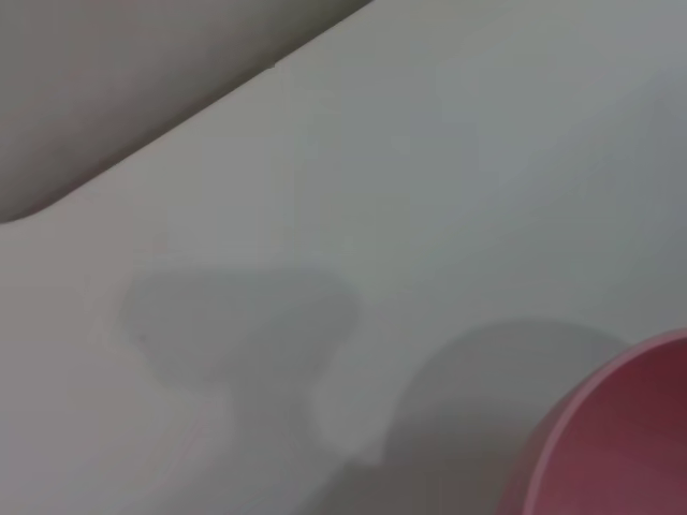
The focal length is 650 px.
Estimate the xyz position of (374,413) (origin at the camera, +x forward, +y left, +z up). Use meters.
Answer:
(0.274, -0.016, -0.064)

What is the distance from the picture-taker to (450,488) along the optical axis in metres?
0.262

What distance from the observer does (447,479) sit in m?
0.263

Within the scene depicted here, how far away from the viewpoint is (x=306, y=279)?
0.985 feet

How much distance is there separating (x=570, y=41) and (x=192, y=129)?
0.688 feet

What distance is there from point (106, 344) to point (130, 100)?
5.22 inches

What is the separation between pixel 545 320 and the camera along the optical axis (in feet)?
0.957

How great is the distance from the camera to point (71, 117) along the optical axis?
12.77 inches

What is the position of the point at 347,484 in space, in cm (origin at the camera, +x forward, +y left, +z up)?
(26.2, -0.4, -9.0)

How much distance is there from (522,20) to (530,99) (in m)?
0.054

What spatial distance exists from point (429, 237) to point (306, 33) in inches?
6.59

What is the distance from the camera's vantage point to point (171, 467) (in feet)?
0.870

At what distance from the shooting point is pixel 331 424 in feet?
0.894

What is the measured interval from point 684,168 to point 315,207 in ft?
0.600

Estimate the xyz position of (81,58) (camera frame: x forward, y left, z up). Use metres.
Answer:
(0.302, 0.117, 0.092)

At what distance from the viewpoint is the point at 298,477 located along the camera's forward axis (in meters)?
0.263

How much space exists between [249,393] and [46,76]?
168 millimetres

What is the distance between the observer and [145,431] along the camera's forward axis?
0.890 ft
